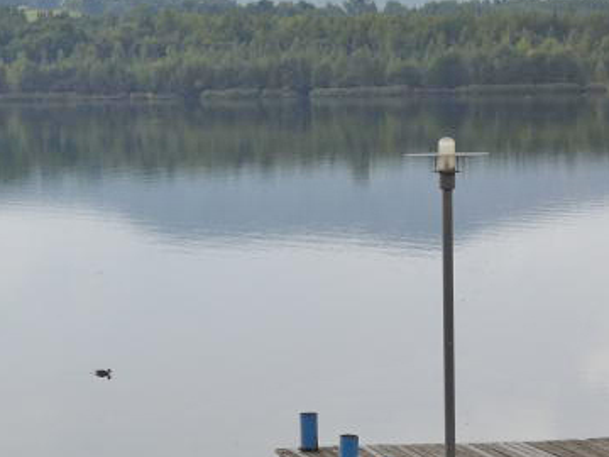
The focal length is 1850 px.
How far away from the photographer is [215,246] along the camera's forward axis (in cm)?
7632

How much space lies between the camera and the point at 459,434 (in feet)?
129

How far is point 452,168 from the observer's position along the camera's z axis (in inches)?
727

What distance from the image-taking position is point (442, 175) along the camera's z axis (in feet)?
61.8

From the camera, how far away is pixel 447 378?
1963 centimetres
